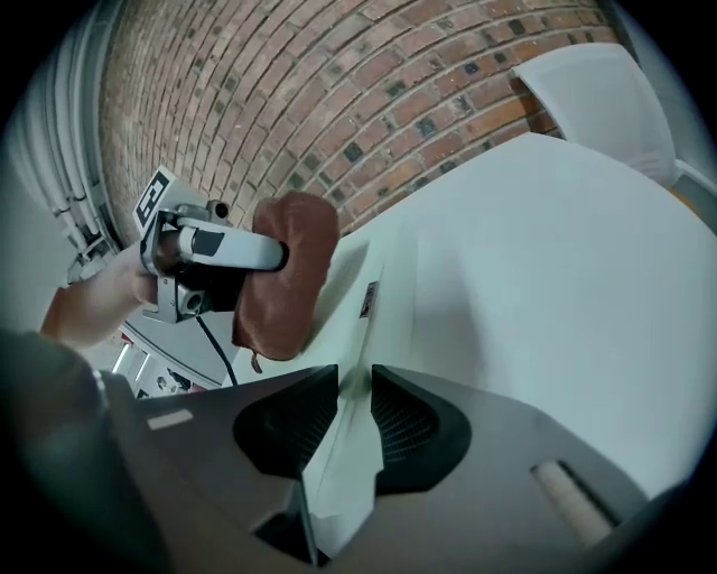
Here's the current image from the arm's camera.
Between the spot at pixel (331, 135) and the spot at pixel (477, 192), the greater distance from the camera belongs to the spot at pixel (331, 135).
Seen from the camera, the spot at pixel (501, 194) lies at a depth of 17.8 centimetres.
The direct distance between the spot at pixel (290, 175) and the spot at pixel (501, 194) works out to 50.8 centimetres.
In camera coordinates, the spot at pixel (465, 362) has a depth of 11.5 centimetres.
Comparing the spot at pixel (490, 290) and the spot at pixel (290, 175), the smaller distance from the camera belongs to the spot at pixel (490, 290).
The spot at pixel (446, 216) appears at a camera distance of 24.2 centimetres.
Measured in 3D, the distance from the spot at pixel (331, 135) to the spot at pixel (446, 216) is 34.6 centimetres.
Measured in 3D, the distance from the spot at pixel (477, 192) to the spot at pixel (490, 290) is 19.1 centimetres.
